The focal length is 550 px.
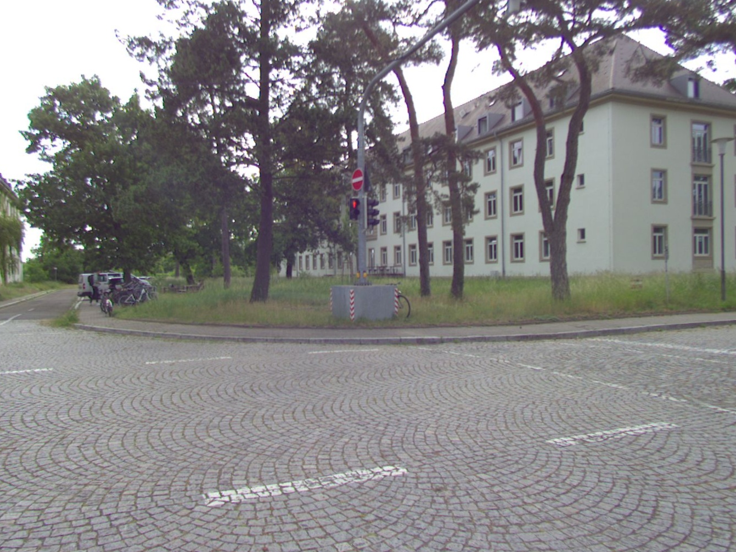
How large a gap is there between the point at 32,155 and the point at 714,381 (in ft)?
106

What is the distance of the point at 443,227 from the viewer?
51.2 metres

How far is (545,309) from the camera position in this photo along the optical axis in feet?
55.0

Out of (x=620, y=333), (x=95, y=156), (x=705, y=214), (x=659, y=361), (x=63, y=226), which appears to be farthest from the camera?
(x=705, y=214)

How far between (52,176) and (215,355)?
82.8 ft

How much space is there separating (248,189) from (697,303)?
14972 millimetres

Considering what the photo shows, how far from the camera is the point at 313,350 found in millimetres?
11334

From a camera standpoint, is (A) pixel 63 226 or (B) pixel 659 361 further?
(A) pixel 63 226

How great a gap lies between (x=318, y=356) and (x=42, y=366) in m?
4.82

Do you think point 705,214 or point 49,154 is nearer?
point 49,154

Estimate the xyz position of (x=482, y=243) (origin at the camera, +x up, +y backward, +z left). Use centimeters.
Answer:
(256, -4657, -928)

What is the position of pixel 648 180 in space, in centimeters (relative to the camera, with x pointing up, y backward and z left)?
(593, -3716, -1776)

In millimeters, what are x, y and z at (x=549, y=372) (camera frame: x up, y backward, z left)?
(-1363, -8305, -2605)

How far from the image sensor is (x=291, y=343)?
1261 centimetres

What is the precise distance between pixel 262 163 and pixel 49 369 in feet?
34.8

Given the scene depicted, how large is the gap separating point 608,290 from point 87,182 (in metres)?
25.5

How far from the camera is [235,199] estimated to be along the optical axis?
1730cm

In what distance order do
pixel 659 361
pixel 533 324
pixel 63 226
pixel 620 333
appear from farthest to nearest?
pixel 63 226, pixel 533 324, pixel 620 333, pixel 659 361

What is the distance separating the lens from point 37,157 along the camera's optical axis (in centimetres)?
3018

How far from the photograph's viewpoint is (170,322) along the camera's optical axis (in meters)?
16.3

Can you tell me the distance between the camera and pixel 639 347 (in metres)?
11.7

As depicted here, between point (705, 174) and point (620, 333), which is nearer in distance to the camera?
point (620, 333)

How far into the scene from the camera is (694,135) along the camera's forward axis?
130 feet
